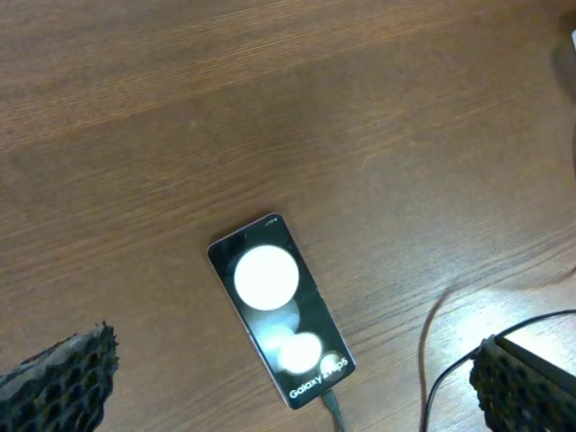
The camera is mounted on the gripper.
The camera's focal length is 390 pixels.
Q: distance from camera to the spot at pixel 270,388, in m?
A: About 0.34 m.
Q: Compare the depth of the spot at pixel 526,231 and the spot at pixel 257,264; which is closer to the camera?
A: The spot at pixel 257,264.
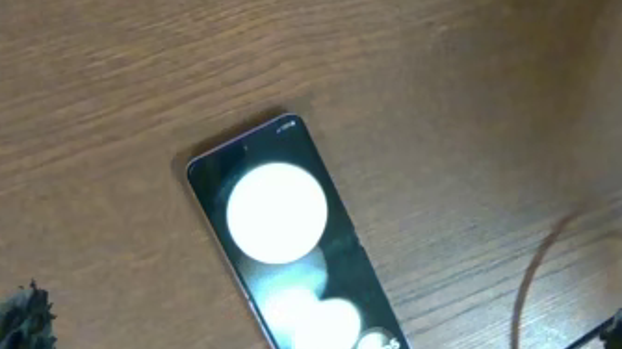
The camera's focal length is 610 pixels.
Q: distance from camera to the spot at pixel 531,203, in m?
A: About 0.38 m.
Q: Compare the depth of the spot at pixel 585,38 and the spot at pixel 69,292; which is closer to the camera?
A: The spot at pixel 69,292.
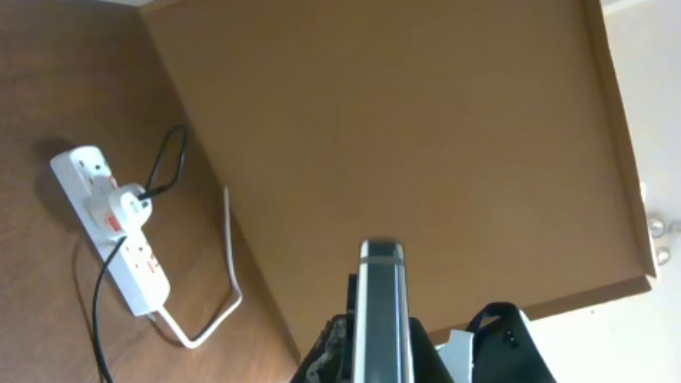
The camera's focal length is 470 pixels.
Q: distance from camera to the spot at pixel 201,145, in m?
A: About 0.94 m.
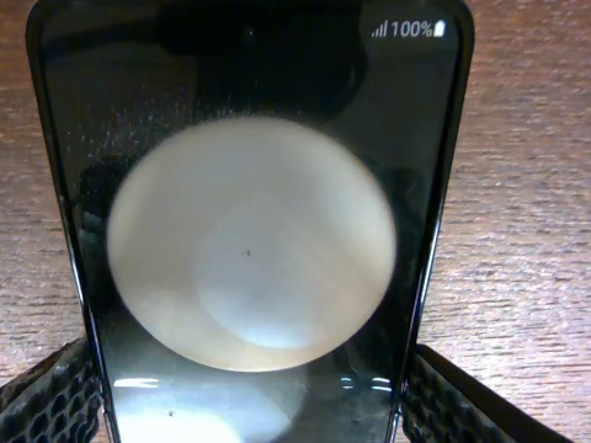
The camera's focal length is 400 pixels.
Q: distance from camera to the spot at pixel 566,31, in m?
A: About 0.08 m.
